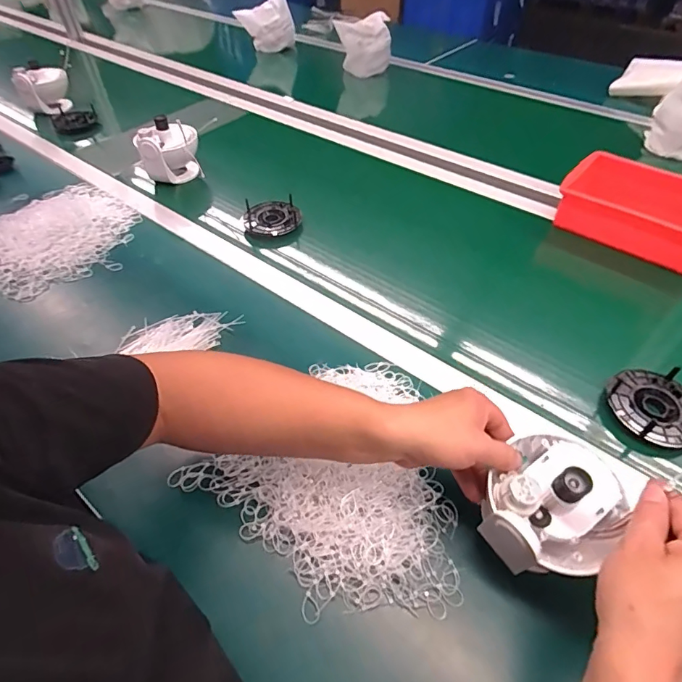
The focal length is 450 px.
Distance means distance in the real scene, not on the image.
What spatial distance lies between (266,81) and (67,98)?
644mm

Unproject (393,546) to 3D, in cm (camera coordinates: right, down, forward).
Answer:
(4.8, 18.9, 41.8)

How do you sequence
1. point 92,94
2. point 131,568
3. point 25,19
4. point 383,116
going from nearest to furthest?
1. point 131,568
2. point 92,94
3. point 383,116
4. point 25,19

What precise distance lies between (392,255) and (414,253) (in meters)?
0.050

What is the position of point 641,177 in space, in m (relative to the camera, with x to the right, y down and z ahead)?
(0.517, -0.282, 0.759)

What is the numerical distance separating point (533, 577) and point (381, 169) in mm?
834

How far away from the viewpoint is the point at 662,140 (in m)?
0.915

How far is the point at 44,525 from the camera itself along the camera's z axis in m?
0.250

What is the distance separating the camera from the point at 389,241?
1.036m

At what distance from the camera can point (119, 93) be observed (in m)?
1.222

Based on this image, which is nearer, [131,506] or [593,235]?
[131,506]

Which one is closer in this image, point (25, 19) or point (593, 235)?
point (593, 235)

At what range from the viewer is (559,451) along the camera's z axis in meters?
0.410

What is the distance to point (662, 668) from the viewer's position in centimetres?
25.9

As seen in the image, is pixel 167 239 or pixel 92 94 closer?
pixel 167 239

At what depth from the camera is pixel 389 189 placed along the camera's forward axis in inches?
39.08

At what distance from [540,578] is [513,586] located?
25mm

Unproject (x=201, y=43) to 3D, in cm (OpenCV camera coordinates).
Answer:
(-67.0, -142.5, 211.2)

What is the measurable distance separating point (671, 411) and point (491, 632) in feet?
1.062

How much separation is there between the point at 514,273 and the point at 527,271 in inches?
1.30

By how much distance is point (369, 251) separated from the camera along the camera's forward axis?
105.1 cm

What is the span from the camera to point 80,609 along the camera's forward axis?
9.71 inches

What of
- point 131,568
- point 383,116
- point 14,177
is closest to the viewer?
point 131,568
